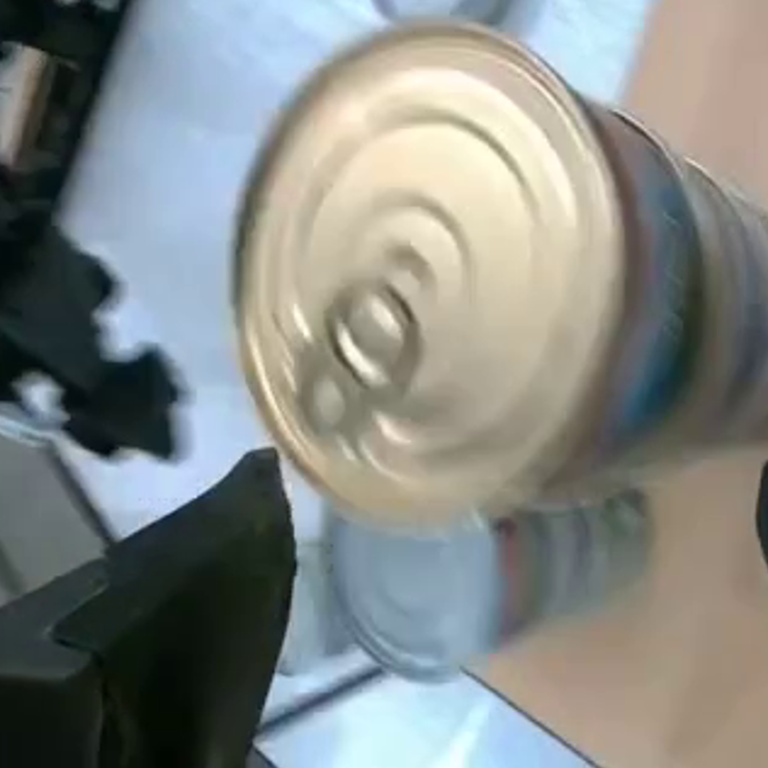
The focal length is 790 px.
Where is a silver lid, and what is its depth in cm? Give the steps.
Position in the image: (431, 258)
Opposite edges: (430, 25), (430, 523)
Size in pixels = 523 - 25 = 498 px
Physical size ≈ 8.4 cm
Depth = focal length * physical size / size in pixels = 790 * 8.4 / 498 = 13.3 cm
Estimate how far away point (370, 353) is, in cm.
14.1
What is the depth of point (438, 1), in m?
0.467
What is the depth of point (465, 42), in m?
0.128
